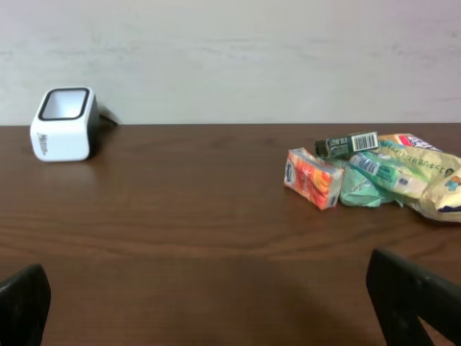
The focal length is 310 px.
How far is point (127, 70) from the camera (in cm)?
57.2
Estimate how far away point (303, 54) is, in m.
0.544
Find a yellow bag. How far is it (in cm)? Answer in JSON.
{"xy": [447, 183], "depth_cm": 31.8}
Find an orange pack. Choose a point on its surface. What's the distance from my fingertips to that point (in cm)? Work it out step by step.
Where the fingertips would meet: pixel (199, 286), depth ≈ 9.5 cm
Orange pack: pixel (312, 180), depth ≈ 36.9 cm
Forward = object depth - fingertip depth = 36.9 - 9.5 = 27.4 cm
Right of the fingertips ≈ 13.4 cm
Down from the fingertips ≈ -2.5 cm
Straight-line distance = √(forward² + right² + down²) = √(27.4² + 13.4² + (-2.5)²) = 30.6 cm
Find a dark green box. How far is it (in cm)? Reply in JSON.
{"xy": [347, 144], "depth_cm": 39.2}
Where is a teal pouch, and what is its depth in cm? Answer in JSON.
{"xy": [360, 190], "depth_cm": 37.0}
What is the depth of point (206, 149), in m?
0.526
